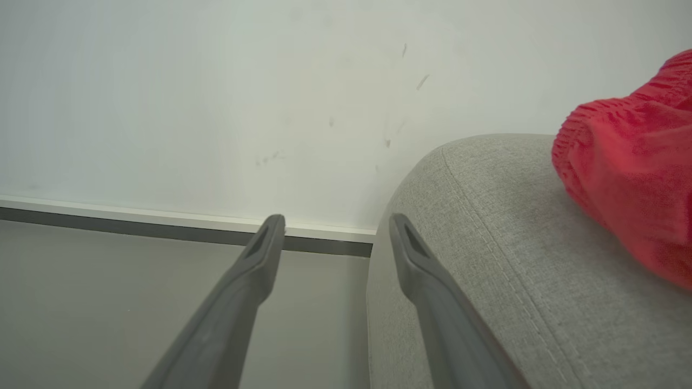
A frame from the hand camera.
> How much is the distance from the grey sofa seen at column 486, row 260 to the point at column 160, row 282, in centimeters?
About 52.5 centimeters
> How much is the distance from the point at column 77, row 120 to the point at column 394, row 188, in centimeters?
About 53.2 centimeters
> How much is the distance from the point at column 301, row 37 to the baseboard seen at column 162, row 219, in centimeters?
About 41.4 centimeters
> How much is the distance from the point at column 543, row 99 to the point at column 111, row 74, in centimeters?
About 61.3 centimeters
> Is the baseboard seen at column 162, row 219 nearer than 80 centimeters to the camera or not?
Yes
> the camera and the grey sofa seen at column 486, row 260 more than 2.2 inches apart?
Yes
